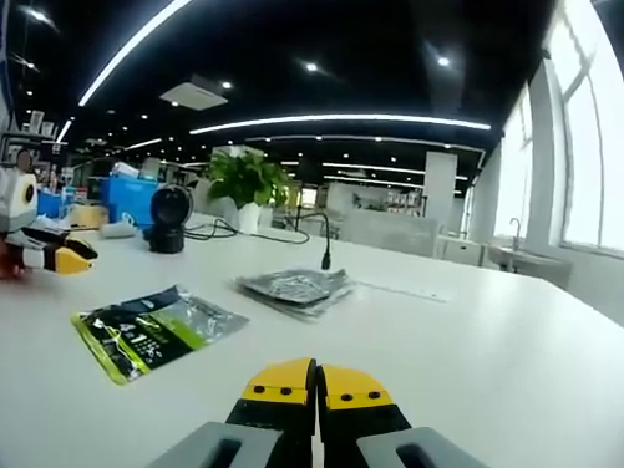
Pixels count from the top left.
how far the potted plant at (244,182) from the blue box at (137,196)
Answer: 38.9 centimeters
What distance separates the blue box at (137,196) from the camera?
Answer: 65.5 centimeters
Compute the depth of the potted plant at (244,182) in camera coordinates.
Answer: 91.8 centimeters
Find the depth of pixel (125,273).
Answer: 32.6 centimeters
What's the range from the camera to pixel (252,304)?
Answer: 31.7 centimeters
How far does the camera sit from pixel (130,334)?
Answer: 17.7 centimeters
What's the depth to pixel (136,153)?
Answer: 565.0 centimeters
Depth check: which is nearer the camera, pixel (287,95) or pixel (228,72)?
Answer: pixel (228,72)
